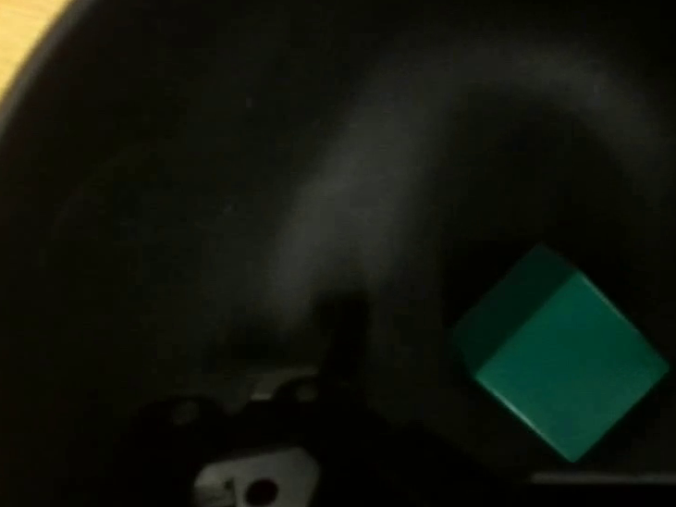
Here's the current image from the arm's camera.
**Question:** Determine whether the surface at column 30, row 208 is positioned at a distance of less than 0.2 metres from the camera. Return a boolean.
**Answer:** True

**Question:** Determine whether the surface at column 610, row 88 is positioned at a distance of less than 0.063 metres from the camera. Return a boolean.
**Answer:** False

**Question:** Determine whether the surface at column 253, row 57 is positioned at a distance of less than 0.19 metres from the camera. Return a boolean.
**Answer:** True

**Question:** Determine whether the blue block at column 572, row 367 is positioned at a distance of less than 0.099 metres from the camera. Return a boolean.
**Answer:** False

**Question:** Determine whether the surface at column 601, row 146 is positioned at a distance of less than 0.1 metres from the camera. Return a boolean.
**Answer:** False

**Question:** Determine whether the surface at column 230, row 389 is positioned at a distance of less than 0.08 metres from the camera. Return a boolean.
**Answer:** False

